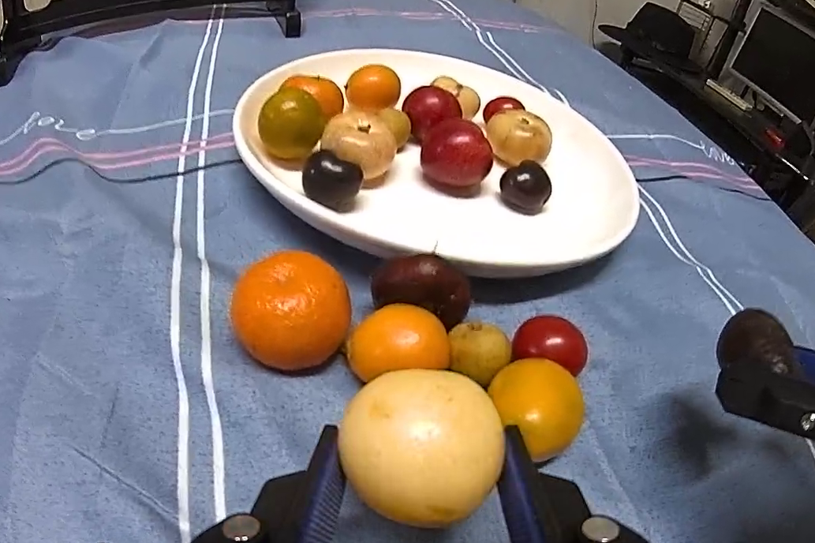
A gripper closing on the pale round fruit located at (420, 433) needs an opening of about 0.037 m.
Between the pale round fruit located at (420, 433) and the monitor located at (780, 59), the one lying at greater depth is the monitor.
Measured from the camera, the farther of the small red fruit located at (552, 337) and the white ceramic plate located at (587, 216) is the white ceramic plate.
